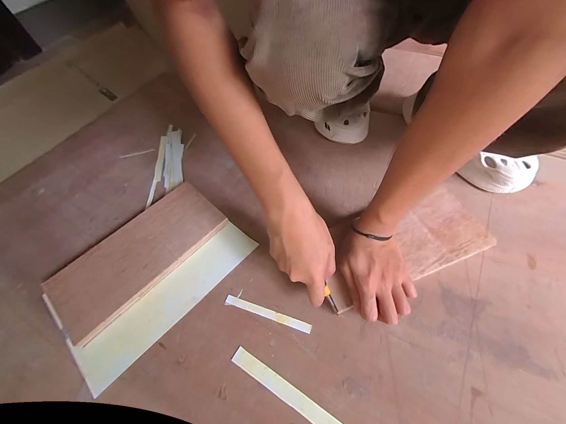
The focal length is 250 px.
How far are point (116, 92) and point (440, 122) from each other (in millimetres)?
744

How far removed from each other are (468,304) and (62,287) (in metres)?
0.576

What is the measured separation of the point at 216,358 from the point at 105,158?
1.577ft

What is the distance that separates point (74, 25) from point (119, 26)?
25.52 inches

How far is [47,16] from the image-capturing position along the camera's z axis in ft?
3.103

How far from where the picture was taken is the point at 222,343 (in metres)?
0.331

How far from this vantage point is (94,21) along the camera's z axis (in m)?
1.132

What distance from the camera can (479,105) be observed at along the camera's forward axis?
0.588 ft

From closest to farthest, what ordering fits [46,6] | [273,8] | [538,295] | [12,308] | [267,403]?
[273,8] → [267,403] → [538,295] → [12,308] → [46,6]

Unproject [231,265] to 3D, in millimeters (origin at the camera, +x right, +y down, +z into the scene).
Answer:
(-82, 86, 392)

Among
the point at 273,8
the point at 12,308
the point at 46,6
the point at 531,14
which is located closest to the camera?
the point at 531,14

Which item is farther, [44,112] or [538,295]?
[44,112]

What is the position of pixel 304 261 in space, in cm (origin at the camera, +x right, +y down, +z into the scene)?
(2.5, 5.8, 29.2)

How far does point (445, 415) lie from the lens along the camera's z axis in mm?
278

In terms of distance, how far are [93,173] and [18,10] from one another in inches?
34.36

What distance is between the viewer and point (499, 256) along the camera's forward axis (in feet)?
1.221

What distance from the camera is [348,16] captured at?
178mm

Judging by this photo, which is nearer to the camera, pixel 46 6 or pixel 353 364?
pixel 353 364

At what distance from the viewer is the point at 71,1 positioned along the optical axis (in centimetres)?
104.9

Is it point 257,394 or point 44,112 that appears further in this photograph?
point 44,112

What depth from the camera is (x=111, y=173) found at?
50.4 cm

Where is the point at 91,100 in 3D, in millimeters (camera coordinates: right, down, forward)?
(-508, -296, 651)

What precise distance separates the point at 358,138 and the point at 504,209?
0.915 ft
